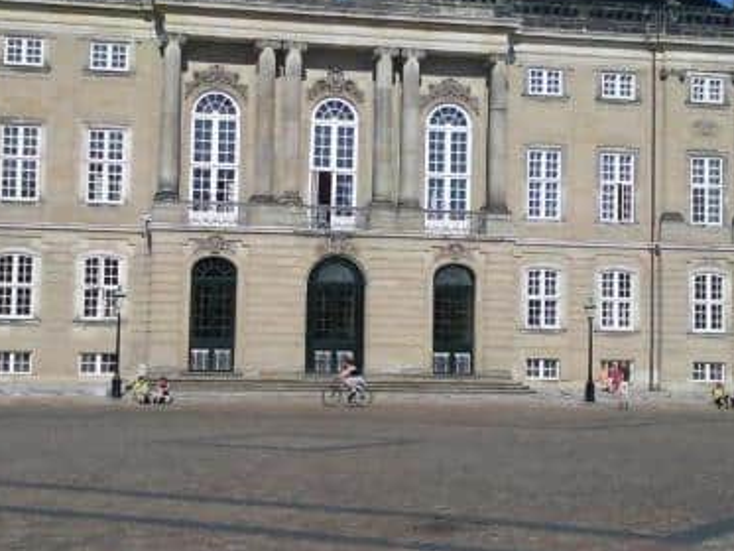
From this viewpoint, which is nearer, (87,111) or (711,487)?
(711,487)

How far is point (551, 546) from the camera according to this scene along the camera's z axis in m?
13.3

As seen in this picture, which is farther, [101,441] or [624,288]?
[624,288]

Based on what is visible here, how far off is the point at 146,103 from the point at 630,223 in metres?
18.1

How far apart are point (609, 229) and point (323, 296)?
11256 mm

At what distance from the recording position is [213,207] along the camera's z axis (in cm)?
5134

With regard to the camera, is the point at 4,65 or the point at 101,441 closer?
the point at 101,441

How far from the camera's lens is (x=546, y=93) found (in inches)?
2168

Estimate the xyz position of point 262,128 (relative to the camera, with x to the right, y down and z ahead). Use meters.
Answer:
(-3.56, -5.00, 51.63)

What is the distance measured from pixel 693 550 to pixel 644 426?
21614 mm

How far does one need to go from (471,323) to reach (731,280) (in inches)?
416

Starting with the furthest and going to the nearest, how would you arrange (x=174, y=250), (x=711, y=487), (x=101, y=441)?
1. (x=174, y=250)
2. (x=101, y=441)
3. (x=711, y=487)

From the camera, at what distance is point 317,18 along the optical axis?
51.9 meters

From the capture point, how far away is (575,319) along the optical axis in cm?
5521

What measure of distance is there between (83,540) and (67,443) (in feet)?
39.7

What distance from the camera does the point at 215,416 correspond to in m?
36.1

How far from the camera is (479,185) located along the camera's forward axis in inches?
2123

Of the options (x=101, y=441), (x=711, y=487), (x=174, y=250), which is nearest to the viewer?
(x=711, y=487)

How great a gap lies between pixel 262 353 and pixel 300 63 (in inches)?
394

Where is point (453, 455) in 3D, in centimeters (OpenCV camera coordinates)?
(135, 280, 2367)

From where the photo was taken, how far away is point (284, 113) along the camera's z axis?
5200 cm

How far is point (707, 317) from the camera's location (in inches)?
2209

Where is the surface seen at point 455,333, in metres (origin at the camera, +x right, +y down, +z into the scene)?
(3.08, 2.01, 52.72)
